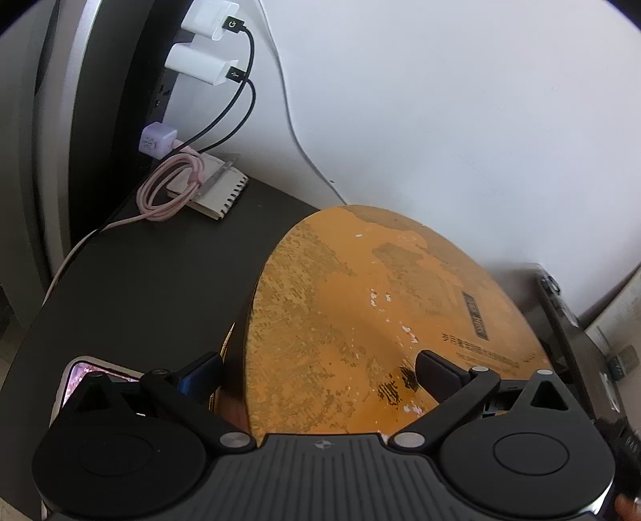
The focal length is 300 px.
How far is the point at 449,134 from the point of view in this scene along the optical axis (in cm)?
35.9

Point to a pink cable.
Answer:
[167,188]

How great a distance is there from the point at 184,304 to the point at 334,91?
31.0cm

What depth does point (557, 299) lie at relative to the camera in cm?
46.8

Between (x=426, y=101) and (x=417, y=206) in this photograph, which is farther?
(x=417, y=206)

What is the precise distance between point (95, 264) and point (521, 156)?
565 millimetres

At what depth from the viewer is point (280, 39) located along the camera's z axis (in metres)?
0.28

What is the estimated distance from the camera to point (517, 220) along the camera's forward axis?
0.45 m

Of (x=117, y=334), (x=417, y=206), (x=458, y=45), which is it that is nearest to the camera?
(x=117, y=334)

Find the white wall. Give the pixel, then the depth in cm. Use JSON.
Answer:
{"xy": [440, 100], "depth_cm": 32.6}

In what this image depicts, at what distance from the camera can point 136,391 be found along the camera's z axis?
8.0cm

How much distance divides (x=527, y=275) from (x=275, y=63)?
618mm

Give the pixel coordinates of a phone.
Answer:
[81,376]

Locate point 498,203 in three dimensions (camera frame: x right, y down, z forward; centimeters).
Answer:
(29.2, -12.9, 42.9)

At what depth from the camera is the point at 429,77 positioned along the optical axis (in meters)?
0.30

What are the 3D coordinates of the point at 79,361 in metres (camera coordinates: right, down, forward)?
(-0.166, 0.055, 0.142)

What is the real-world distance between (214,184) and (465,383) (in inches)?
13.26

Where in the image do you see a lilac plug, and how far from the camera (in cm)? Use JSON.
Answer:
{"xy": [155, 137], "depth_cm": 25.6}

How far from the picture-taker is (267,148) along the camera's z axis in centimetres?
38.3

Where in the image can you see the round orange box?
(381, 320)

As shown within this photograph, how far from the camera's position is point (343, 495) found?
4.3 centimetres

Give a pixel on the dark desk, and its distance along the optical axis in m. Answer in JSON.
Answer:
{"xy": [153, 281], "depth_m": 0.227}

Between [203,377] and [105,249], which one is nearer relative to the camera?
[203,377]
